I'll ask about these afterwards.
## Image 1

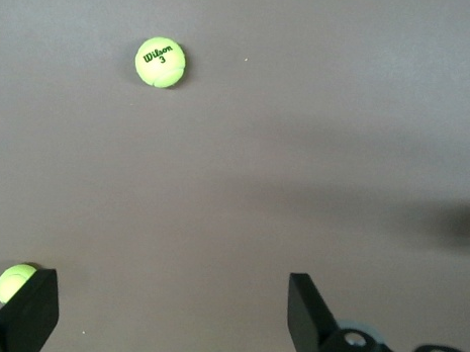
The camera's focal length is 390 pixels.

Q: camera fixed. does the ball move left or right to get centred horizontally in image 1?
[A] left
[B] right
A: [B] right
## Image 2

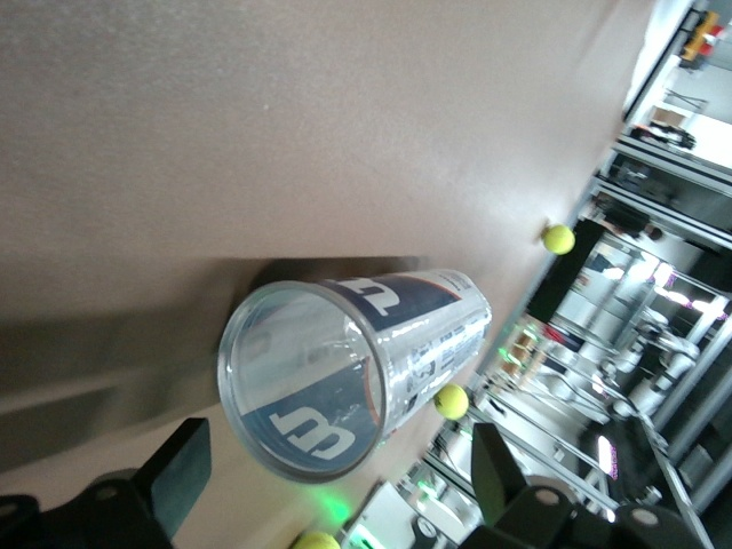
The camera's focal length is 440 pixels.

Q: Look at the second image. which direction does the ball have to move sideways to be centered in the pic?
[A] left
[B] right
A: [A] left
